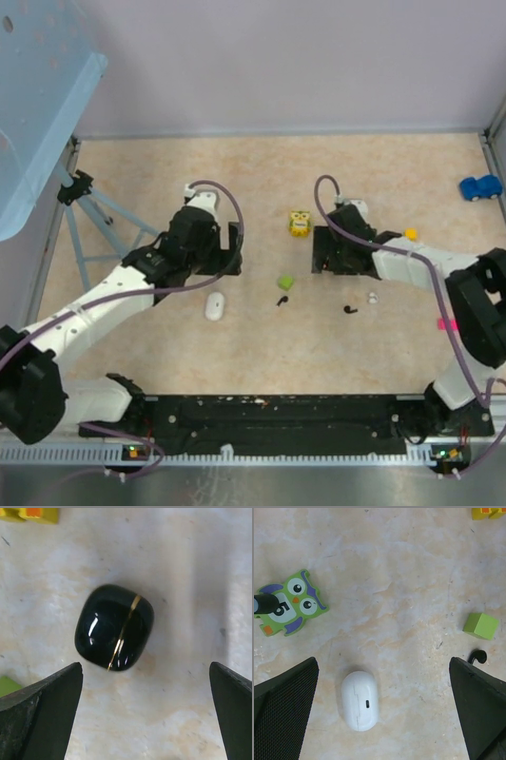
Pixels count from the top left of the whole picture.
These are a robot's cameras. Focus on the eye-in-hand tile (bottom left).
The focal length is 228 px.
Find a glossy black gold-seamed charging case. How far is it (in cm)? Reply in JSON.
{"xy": [114, 627], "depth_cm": 13.0}
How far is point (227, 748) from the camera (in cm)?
11.6
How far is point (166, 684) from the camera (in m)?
0.166
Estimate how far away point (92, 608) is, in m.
0.132
